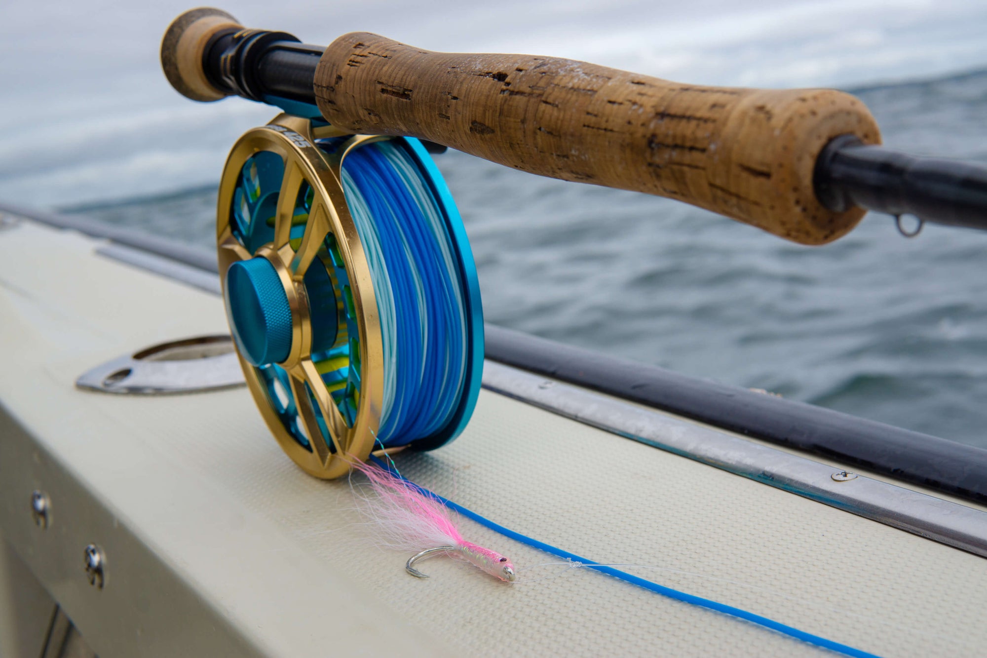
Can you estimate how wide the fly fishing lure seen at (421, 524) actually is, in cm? roughly 2.1 centimeters
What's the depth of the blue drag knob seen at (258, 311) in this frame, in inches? roughly 14.9 inches
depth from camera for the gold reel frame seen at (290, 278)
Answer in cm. roughly 37.9 centimeters
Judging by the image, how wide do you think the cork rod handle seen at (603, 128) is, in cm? roughly 2.7 centimeters
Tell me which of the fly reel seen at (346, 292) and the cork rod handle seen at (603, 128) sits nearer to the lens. the cork rod handle
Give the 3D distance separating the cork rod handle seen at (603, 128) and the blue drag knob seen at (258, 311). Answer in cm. roughly 13.7 centimeters
